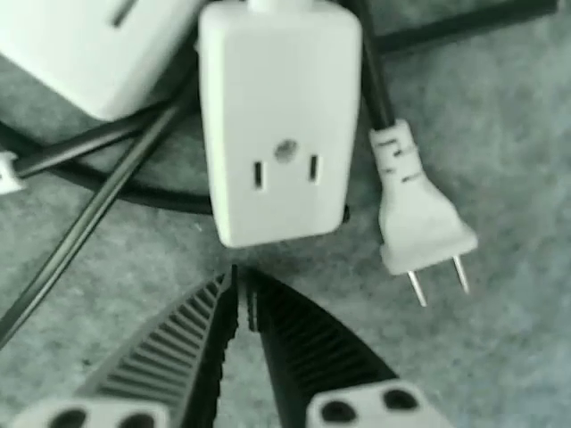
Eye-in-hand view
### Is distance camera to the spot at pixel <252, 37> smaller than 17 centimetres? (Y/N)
Y

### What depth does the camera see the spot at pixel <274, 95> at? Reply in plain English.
Looks like 7.4 centimetres.

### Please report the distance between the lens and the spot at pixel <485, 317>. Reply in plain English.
Approximately 13.0 centimetres.

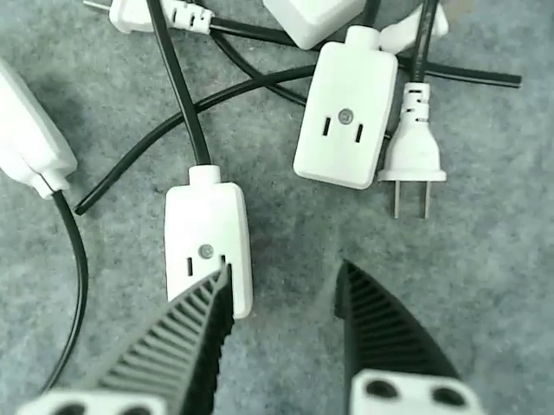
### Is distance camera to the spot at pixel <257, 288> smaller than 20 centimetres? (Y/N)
Y

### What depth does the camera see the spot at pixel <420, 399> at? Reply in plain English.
Looks like 7.2 centimetres.

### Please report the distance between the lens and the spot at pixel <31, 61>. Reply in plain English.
Approximately 16.4 centimetres.

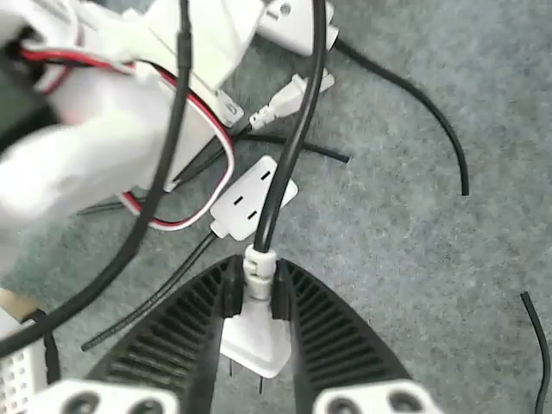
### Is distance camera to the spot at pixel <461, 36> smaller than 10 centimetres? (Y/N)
N

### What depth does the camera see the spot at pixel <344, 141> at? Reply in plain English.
Looks like 24.1 centimetres.

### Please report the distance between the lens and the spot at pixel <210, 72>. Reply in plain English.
Approximately 13.9 centimetres.

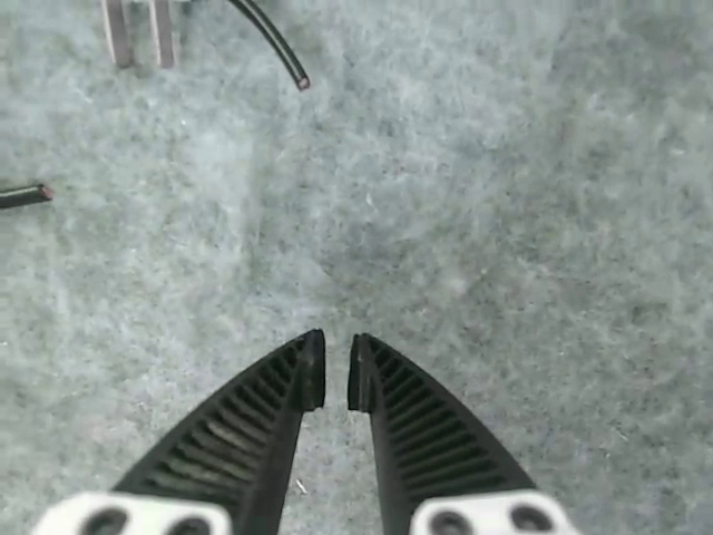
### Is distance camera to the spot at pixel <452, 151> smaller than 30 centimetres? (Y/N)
Y

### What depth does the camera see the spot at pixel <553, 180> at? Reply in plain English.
Looks like 13.0 centimetres.

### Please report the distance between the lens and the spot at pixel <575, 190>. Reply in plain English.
Approximately 13.1 centimetres.

